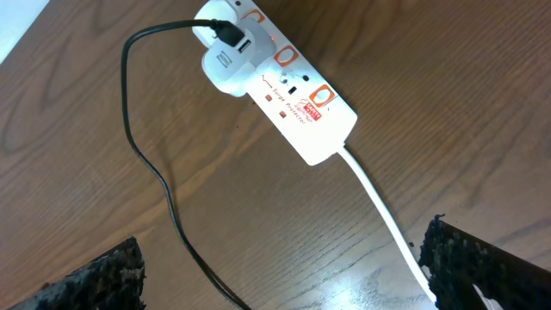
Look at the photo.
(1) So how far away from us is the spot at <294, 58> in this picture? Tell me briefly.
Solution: 27.3 cm, roughly.
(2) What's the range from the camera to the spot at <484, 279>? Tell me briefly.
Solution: That's 6.5 cm.
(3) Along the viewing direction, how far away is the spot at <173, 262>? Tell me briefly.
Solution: Around 33.7 cm.
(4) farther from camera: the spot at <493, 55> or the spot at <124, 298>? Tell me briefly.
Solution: The spot at <493, 55>, it's more distant.
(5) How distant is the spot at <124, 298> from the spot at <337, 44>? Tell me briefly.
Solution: approx 27.7 cm
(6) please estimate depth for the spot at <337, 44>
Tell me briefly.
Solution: The depth is 28.5 cm.
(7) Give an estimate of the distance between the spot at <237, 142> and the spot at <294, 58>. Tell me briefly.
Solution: The distance is about 10.9 cm.
